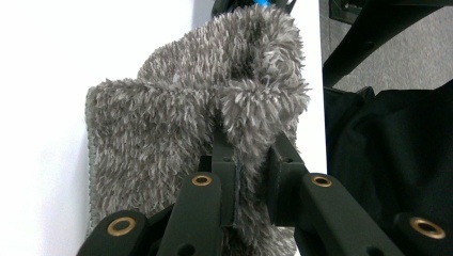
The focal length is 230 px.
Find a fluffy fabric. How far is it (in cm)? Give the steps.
Location: (223, 73)
Endpoints: (88, 127), (295, 131)
Span in the image = sqrt((295 - 88)^2 + (131 - 127)^2) = 207 px
Real span: about 10.6 cm
Depth = focal length * real span / span in the image = 230 * 10.6 / 207 = 11.8 cm
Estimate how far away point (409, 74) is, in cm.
116.3
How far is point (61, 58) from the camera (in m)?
0.164
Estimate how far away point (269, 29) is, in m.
0.106
